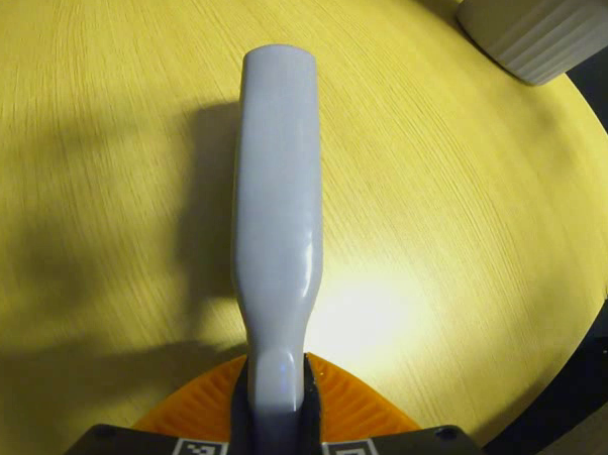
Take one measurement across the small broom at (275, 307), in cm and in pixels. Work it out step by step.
True size ≈ 2.3 cm
Edge pixels: (240, 307), (313, 307)
Size in pixels = 313 − 240 = 73 px
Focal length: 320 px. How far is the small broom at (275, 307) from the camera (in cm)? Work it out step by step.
Distance = focal length × true size / size in pixels = 320 × 2.3 / 73 = 10.1 cm
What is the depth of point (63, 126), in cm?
17.2
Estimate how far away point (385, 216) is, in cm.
19.8
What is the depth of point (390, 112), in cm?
22.3
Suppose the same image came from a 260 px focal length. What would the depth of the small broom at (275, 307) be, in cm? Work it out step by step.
Distance = focal length × true size / size in pixels = 260 × 2.3 / 73 = 8.2 cm
